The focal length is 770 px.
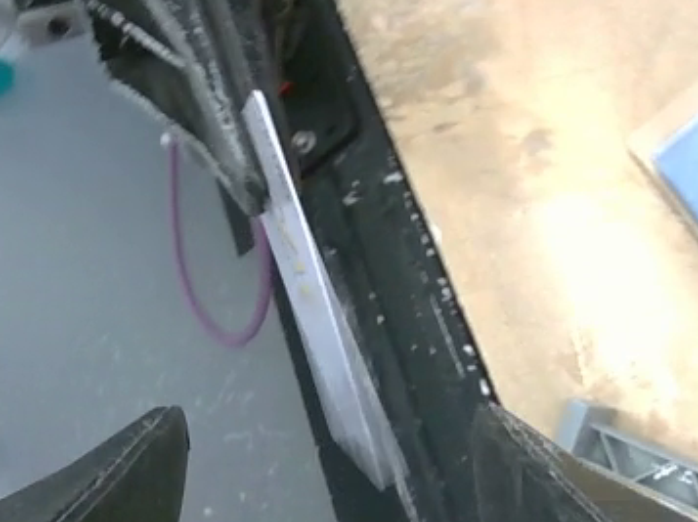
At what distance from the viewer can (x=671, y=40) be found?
34.9 cm

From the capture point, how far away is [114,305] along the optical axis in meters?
0.58

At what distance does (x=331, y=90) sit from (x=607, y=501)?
0.40 metres

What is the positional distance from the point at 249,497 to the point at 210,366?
0.299 ft

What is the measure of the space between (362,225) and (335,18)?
13.8 centimetres

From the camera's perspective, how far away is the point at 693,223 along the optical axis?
0.32 meters

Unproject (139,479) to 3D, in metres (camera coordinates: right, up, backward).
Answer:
(-0.030, -0.032, -0.109)

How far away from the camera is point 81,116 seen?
2.174ft

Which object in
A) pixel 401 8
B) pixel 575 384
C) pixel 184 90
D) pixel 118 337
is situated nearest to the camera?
pixel 184 90

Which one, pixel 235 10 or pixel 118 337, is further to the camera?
pixel 118 337

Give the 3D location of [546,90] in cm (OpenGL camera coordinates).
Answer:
(9.6, 8.2, -38.5)

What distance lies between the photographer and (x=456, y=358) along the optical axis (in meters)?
0.38

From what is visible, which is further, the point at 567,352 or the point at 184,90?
the point at 567,352

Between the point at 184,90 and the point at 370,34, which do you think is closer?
the point at 184,90

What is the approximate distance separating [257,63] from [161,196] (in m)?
0.41

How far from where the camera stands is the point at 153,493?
0.382 ft

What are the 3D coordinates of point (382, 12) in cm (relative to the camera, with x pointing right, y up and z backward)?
(1.9, 14.5, -46.7)

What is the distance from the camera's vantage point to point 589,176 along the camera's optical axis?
1.184ft

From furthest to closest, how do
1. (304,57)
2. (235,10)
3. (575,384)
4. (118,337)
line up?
(118,337)
(304,57)
(575,384)
(235,10)

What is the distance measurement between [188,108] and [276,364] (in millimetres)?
277

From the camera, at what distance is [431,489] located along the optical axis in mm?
377

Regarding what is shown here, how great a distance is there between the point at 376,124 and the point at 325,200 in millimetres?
53

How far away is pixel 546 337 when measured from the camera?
35.9 centimetres
